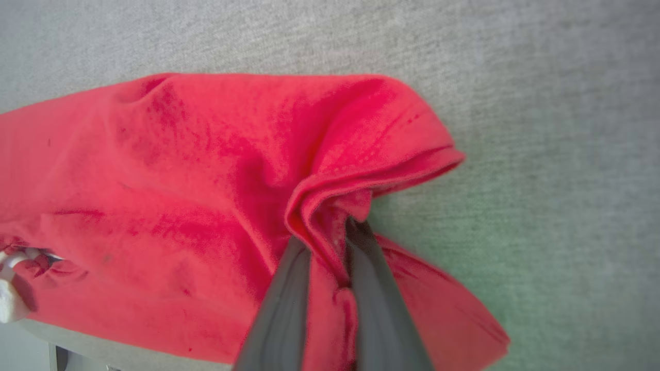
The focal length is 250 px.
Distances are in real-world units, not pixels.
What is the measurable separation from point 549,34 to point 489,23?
0.018 metres

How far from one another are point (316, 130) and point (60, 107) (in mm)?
163

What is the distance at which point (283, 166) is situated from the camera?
0.096 meters

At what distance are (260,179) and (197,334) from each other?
8.7 cm

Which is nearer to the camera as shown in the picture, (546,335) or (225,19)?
(546,335)

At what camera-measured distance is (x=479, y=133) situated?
81 mm

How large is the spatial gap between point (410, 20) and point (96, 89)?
16.6 cm

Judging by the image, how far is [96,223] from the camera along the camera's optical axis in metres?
0.136

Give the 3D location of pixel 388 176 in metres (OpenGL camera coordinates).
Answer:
(0.019, 0.002, -0.078)

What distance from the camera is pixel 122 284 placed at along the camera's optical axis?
0.122 meters

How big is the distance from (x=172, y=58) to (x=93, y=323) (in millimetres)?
163

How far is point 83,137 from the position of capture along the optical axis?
0.123 metres

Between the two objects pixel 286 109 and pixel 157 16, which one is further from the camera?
pixel 157 16

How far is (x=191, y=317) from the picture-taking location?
12.0 cm

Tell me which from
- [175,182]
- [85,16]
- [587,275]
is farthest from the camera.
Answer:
[85,16]

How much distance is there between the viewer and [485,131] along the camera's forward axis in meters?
0.080

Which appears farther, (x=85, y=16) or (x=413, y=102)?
(x=85, y=16)

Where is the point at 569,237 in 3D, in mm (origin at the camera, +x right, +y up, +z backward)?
(75, -17, -76)

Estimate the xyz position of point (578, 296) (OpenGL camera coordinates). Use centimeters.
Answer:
(8.0, -3.7, -7.6)

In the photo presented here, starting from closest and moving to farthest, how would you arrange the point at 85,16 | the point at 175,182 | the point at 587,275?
the point at 587,275, the point at 175,182, the point at 85,16

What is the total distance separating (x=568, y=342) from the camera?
0.257 ft

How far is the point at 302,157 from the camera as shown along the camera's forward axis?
9.4 cm

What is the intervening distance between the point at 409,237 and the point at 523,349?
0.054m
